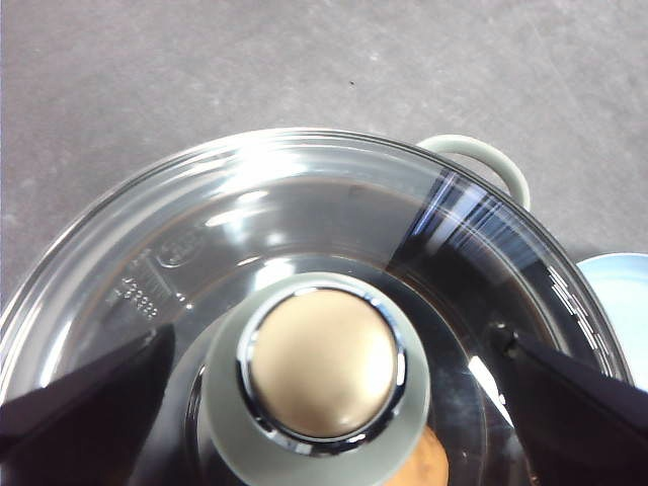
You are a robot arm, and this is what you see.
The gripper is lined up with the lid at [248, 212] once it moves 1.6 inches to the left and 0.2 inches up.
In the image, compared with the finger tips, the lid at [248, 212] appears higher.
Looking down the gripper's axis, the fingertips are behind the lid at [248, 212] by 4.1 inches.
